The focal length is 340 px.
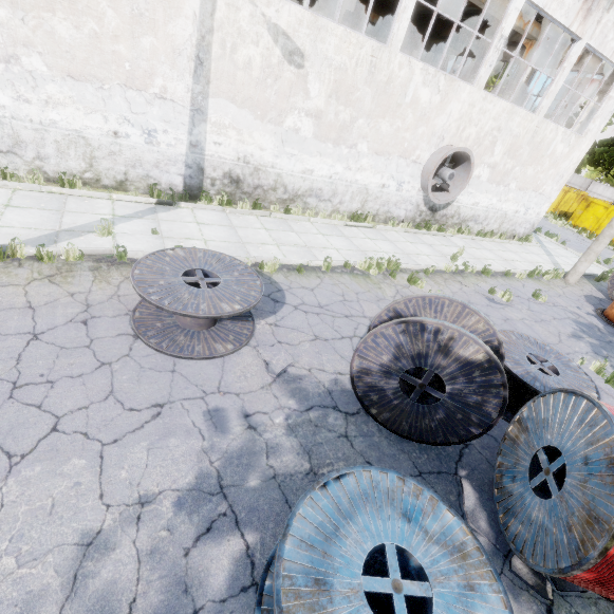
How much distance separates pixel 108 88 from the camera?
836 cm

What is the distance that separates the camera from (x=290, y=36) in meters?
9.16

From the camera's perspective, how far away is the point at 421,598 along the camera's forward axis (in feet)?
9.52

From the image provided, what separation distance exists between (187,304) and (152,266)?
3.70 ft

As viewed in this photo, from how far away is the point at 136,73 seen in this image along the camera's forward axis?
8398 mm

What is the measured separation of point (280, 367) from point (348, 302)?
304 cm

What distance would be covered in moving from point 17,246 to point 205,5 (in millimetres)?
6916

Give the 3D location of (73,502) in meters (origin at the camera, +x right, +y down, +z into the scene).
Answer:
(-2.34, 1.96, 3.40)

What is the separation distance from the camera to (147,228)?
8416mm

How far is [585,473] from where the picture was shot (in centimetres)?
345

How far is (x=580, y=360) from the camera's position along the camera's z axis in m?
8.62

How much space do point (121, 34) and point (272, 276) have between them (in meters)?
6.42

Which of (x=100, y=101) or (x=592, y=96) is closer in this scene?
(x=100, y=101)

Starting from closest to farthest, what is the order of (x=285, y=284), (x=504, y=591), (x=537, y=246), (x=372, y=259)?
(x=504, y=591) → (x=285, y=284) → (x=372, y=259) → (x=537, y=246)

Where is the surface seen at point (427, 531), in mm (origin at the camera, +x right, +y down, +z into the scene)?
(1160, 2157, 3183)

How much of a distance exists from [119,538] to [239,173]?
9.89m

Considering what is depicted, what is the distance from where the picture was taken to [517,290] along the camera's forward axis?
1198cm

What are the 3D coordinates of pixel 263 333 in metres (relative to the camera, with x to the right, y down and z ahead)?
(-0.81, 0.50, 6.34)

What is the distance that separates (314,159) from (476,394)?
9.56 meters

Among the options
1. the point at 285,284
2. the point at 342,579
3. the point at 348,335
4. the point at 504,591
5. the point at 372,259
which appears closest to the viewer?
the point at 342,579

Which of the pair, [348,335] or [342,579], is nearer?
[342,579]

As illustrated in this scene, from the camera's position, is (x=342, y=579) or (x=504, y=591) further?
(x=504, y=591)

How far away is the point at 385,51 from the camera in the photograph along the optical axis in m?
10.3
